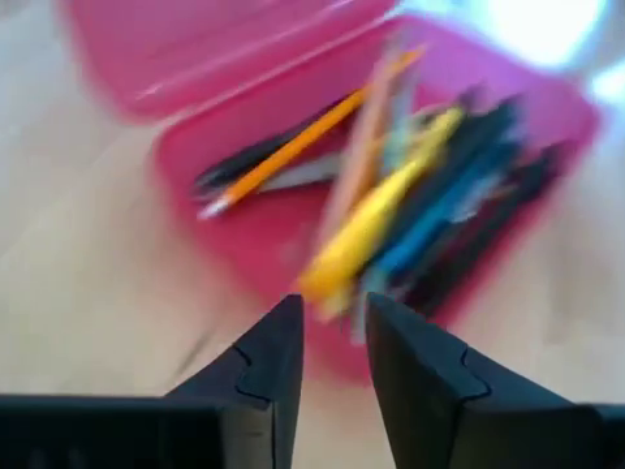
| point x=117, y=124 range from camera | 24.2 cm. |
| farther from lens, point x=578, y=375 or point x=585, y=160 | Point x=585, y=160. |
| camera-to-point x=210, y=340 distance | 17.0 cm. |
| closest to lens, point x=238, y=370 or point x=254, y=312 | Point x=238, y=370. |
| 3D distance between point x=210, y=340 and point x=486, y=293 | 13.1 cm. |
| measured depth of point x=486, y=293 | 20.7 cm. |
